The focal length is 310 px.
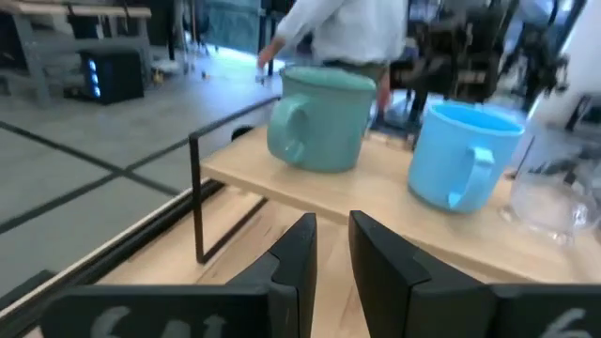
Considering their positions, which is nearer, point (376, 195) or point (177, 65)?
point (376, 195)

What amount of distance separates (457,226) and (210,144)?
2.476 meters

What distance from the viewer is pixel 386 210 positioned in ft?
0.978

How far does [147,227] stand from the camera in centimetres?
42.4

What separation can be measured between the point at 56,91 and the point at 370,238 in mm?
3998

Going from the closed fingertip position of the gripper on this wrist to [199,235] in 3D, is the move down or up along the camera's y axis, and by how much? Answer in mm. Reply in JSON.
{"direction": "down", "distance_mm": 59}

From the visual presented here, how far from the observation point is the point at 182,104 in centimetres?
331.1

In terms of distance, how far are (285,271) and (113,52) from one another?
3.541 metres

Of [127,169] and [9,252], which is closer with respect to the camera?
[9,252]

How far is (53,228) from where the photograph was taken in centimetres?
151.3

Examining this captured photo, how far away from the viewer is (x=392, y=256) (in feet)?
0.230

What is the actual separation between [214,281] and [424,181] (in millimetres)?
275

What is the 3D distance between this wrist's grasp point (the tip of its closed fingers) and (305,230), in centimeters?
2.5

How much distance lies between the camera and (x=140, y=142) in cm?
242.9

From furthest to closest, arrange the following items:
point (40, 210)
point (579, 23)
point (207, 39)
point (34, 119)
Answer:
point (207, 39), point (579, 23), point (34, 119), point (40, 210)

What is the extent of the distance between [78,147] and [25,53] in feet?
3.577

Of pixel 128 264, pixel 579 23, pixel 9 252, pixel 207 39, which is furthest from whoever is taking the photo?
pixel 207 39

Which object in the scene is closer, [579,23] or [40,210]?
[40,210]

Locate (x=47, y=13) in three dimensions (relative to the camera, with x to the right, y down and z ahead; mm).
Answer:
(-2134, -1323, 2512)

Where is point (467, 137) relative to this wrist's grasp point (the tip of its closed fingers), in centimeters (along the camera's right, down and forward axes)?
(12.8, -4.9, 14.6)

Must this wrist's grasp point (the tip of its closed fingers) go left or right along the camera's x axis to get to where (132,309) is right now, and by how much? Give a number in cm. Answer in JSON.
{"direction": "left", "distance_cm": 3.0}

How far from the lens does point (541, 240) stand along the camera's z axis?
0.289 m

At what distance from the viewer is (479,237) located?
27.9cm

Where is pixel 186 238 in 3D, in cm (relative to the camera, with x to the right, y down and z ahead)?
(-16.8, 9.4, 43.6)

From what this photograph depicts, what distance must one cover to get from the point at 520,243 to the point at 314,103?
234 millimetres

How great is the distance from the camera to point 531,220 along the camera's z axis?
1.030 feet

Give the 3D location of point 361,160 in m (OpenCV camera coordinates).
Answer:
(0.074, -0.016, 0.393)
